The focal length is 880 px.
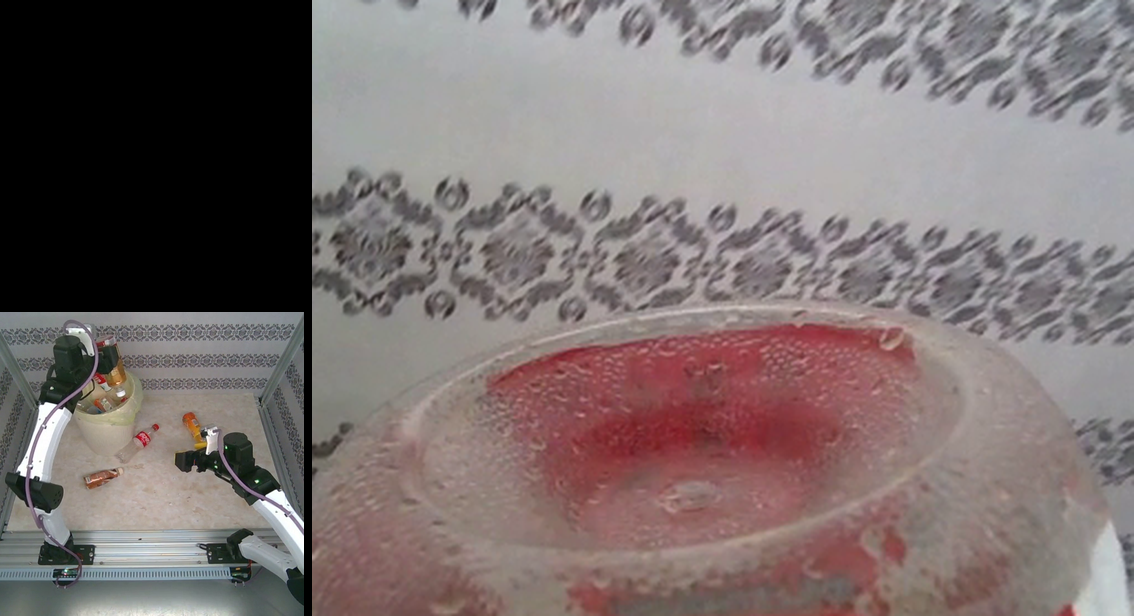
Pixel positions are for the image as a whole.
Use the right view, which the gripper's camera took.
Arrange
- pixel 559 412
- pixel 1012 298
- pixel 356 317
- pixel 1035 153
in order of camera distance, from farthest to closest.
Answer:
1. pixel 1012 298
2. pixel 1035 153
3. pixel 356 317
4. pixel 559 412

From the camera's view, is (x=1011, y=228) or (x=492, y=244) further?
(x=1011, y=228)

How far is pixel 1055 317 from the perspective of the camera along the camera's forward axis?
20.50 inches

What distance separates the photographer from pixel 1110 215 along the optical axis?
0.483 metres

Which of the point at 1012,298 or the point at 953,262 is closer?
the point at 953,262

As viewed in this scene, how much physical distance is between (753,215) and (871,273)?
0.081 meters

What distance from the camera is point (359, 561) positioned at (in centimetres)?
6.6

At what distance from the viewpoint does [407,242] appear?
0.361 m

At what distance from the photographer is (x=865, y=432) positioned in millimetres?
84

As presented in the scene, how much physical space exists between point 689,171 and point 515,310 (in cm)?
10.2

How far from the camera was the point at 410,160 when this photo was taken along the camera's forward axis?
341mm

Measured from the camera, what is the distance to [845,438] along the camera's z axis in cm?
8.5

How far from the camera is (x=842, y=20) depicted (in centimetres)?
36.4

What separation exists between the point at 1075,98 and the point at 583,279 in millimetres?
251

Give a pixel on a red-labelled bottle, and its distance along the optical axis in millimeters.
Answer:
(685, 592), 59 millimeters

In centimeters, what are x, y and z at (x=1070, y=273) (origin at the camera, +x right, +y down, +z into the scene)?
(19.9, -1.9, 50.2)

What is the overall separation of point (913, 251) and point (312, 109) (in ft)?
0.938

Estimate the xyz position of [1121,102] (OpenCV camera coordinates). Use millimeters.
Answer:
(197, -101, 436)
